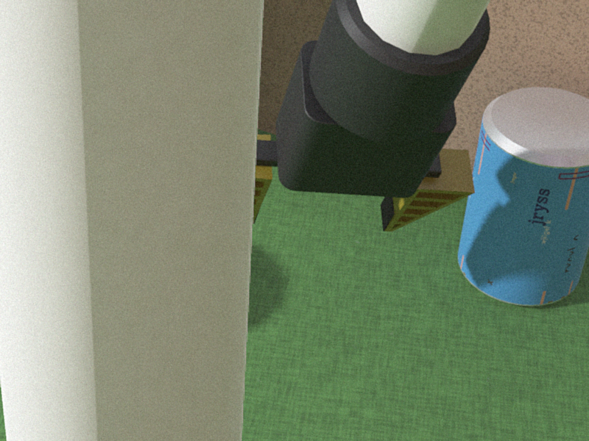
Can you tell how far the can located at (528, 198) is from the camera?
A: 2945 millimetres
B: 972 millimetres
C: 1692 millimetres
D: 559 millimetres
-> D
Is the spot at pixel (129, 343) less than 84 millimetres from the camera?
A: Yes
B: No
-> B
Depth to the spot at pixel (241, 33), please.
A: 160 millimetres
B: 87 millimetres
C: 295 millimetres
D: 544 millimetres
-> A
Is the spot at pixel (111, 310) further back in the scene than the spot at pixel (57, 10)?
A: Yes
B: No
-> A
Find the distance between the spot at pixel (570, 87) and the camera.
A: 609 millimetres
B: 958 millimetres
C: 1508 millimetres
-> A
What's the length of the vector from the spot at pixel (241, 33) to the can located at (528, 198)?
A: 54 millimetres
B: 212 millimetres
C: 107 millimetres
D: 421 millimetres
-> D
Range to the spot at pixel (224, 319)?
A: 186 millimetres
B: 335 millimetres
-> A
